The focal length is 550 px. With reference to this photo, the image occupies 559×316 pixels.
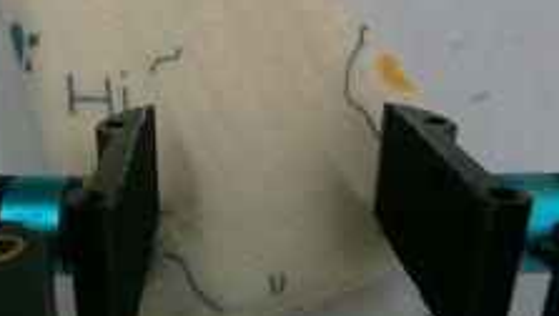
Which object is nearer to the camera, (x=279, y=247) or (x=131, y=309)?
(x=131, y=309)

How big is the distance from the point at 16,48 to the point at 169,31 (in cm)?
4.0

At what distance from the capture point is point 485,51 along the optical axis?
0.138 meters

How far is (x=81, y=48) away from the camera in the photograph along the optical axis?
117 mm

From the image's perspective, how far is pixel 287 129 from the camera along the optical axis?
0.346 feet

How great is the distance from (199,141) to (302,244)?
0.090ft

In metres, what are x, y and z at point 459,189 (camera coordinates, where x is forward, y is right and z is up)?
(0.074, 0.023, -0.004)

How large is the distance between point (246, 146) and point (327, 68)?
0.083ft

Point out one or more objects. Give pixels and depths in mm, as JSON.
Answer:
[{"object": "cloth", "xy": [209, 56], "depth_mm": 116}]

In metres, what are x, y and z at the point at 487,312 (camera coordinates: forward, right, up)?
(0.073, 0.026, -0.019)

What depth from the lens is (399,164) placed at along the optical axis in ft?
0.298

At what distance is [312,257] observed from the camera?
100 mm

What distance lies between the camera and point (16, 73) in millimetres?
124

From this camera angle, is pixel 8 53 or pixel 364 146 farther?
pixel 8 53

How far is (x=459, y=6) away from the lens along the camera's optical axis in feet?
0.470

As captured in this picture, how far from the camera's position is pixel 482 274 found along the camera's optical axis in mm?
71

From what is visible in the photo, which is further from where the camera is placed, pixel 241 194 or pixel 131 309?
pixel 241 194
